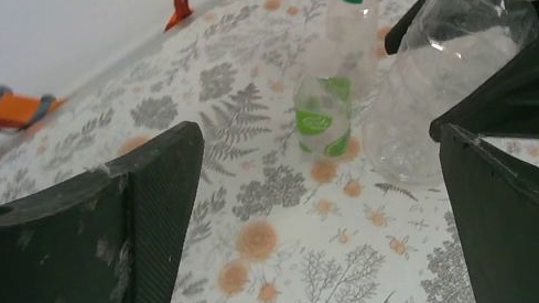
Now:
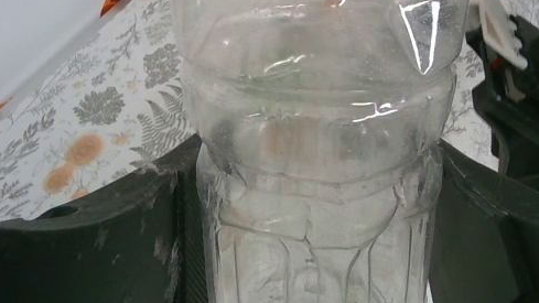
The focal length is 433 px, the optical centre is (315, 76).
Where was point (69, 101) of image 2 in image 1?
[128, 104]
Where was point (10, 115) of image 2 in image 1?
[72, 109]
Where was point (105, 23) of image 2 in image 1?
[169, 38]
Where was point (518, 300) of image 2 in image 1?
on the gripper
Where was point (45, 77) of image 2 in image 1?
[108, 79]
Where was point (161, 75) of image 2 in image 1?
[215, 91]
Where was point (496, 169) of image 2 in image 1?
out of view
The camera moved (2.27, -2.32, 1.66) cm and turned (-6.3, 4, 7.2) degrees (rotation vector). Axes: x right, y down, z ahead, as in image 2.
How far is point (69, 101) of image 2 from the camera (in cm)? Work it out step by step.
Same point in image 1: (128, 104)
Lens distortion: small
Without the rotation = (128, 104) rotated by (6.3, -4, -7.2) degrees = (94, 82)
Parallax in x = 94 - 69 = 25 px
Pixels from centre = 94 - 315 = -221 px
Depth = (focal length * move right - pixels from centre * move ahead) / parallax = (433 * 2.27 - (-221) * 1.66) / 25 = (982.91 - (-366.86)) / 25 = 1349.77 / 25 = 54.0 cm
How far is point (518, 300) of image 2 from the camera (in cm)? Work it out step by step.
Same point in image 1: it moves with the camera, so can't triangulate
Depth by eye ~ 6.9 cm
